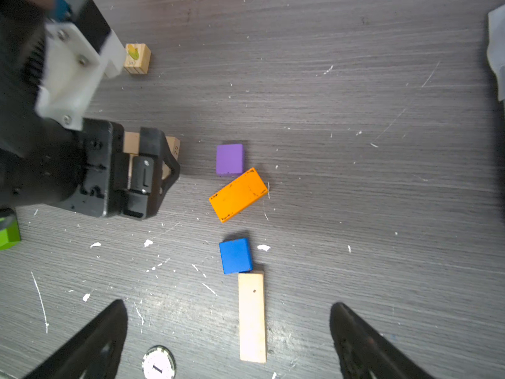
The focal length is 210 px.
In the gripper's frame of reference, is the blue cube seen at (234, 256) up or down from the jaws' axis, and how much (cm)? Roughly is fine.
down by 6 cm

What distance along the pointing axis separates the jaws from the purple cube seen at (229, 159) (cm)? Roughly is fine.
around 16 cm

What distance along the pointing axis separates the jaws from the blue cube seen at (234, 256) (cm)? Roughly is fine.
around 10 cm

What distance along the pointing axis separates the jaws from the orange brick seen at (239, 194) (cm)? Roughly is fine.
around 13 cm

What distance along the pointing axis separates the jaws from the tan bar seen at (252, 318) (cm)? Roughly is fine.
around 7 cm

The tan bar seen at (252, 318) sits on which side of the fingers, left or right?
right

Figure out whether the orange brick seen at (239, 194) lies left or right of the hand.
right

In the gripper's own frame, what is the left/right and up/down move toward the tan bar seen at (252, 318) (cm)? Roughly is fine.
right by 3 cm, down by 11 cm

